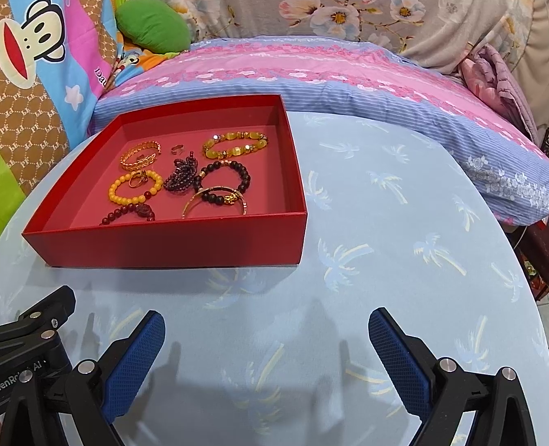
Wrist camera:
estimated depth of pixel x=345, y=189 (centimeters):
24.2
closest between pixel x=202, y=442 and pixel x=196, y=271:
pixel x=202, y=442
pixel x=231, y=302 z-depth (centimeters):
16.0
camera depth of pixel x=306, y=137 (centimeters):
31.6
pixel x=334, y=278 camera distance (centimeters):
17.3
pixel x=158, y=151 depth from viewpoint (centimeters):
30.2
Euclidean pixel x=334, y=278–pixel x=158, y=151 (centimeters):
27.1
